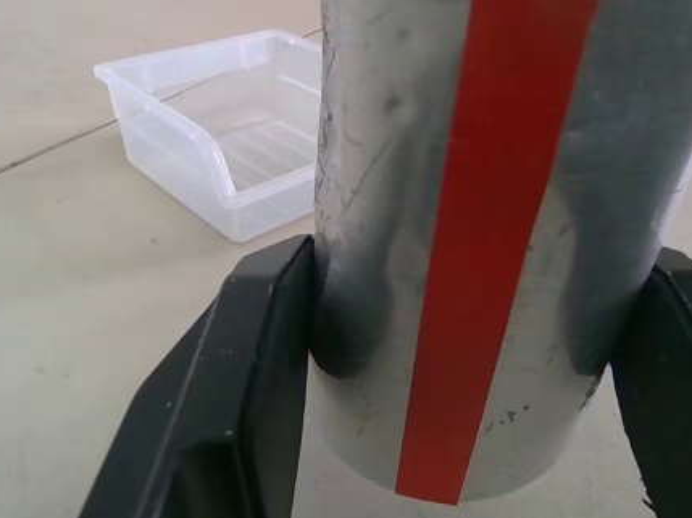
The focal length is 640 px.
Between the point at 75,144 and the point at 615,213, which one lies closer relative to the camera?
the point at 615,213

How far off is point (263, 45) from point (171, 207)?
11.5cm

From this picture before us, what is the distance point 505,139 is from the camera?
60 mm

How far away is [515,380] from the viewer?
3.15 inches

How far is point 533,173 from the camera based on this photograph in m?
0.062

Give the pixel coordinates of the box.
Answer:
(223, 129)

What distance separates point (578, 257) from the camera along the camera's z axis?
0.224 feet

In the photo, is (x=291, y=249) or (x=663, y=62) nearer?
(x=663, y=62)

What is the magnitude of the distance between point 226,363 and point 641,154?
1.86 inches

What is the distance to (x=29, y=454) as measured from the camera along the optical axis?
6.72 inches

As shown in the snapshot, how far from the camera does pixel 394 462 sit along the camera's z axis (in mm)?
93

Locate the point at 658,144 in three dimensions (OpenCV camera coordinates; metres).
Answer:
(0.031, -0.011, 0.061)

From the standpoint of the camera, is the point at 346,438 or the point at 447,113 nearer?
the point at 447,113

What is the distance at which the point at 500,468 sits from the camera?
0.092 metres

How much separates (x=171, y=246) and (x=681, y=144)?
8.32 inches

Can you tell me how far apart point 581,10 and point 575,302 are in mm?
34

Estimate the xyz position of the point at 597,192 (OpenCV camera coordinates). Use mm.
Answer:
(26, -7, 63)

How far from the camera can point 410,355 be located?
79 millimetres
